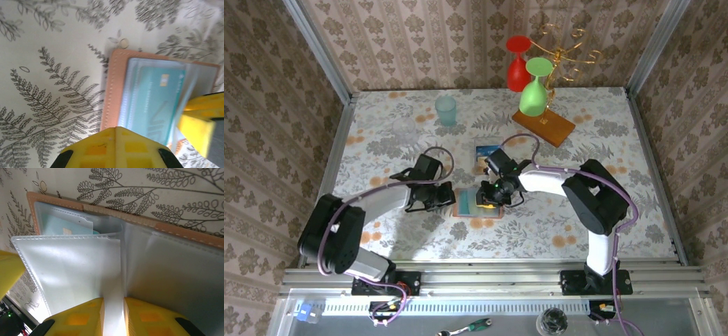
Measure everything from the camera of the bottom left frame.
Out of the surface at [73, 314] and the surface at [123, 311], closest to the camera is the surface at [73, 314].
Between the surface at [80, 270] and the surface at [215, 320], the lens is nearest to the surface at [215, 320].
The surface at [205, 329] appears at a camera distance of 7 cm.
